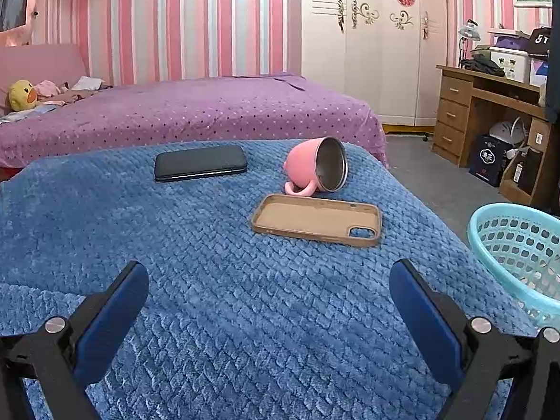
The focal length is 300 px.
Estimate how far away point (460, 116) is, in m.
1.816
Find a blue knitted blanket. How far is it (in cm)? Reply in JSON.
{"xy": [220, 307], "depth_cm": 22.7}
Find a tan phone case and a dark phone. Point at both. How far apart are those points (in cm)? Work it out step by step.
Tan phone case: at (317, 219), depth ≈ 34.8 cm
Dark phone: at (200, 163), depth ≈ 47.5 cm
Offset in the image plane ≈ 18.4 cm
Depth offset = 47.5 - 34.8 = 12.7 cm
Total distance = √(offset in the image plane² + depth offset²) = √(18.4² + 12.7²) = 22.4 cm
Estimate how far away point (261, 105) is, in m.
1.138
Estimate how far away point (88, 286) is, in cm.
23.2
